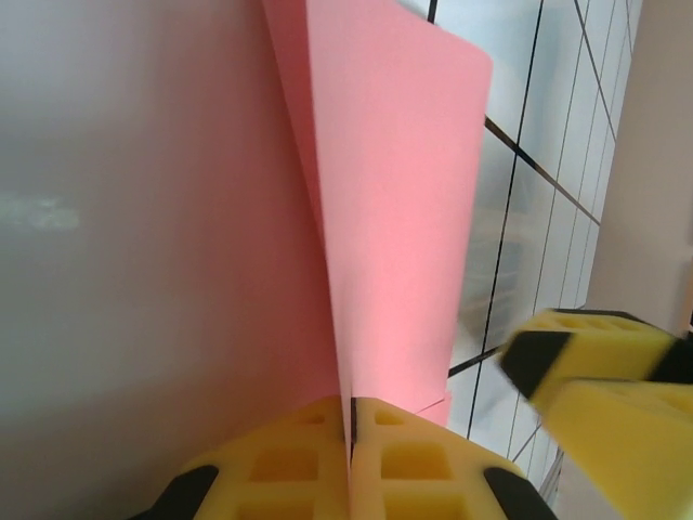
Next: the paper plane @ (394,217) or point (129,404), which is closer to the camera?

point (129,404)

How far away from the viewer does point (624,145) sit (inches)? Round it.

22 inches

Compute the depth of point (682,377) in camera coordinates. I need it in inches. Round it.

6 inches

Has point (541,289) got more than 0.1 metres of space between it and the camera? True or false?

true

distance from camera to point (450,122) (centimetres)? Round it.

13 centimetres

